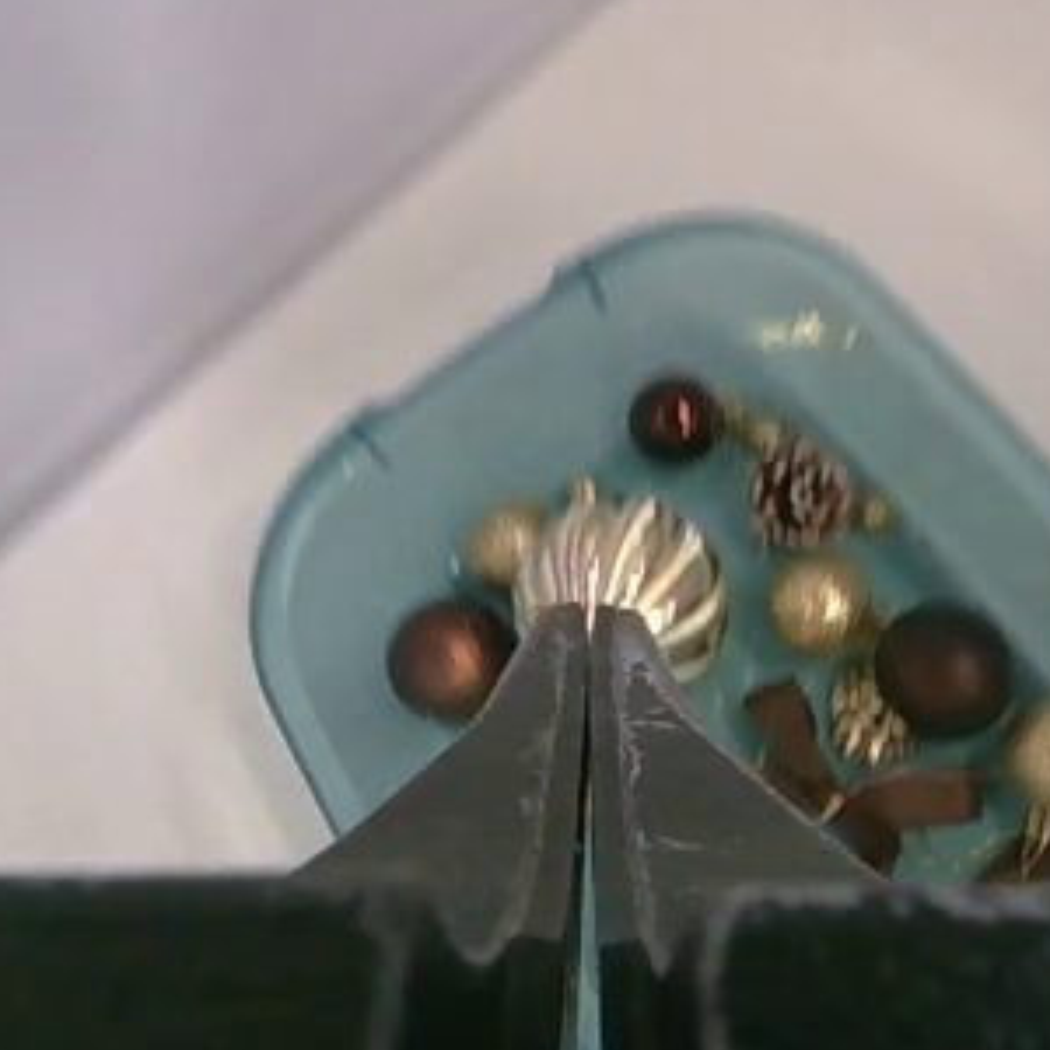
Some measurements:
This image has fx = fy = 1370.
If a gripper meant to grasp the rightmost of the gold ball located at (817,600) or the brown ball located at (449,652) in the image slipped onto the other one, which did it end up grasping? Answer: the brown ball
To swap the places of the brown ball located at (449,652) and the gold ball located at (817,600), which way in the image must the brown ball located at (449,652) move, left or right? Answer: right
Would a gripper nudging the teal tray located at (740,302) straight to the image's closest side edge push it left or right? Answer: right
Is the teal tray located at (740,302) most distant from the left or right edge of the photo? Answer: left
